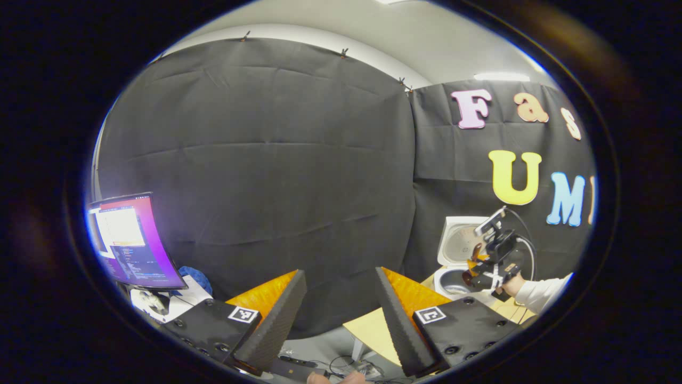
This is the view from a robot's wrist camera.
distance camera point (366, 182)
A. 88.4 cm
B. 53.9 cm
A
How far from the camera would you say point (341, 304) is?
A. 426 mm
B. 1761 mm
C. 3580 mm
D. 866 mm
D
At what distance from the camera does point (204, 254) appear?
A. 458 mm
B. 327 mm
A
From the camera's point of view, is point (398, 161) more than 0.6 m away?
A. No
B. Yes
B
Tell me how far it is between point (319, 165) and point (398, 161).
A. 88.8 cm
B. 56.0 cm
B
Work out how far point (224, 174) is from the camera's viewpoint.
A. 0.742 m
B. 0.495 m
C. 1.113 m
B
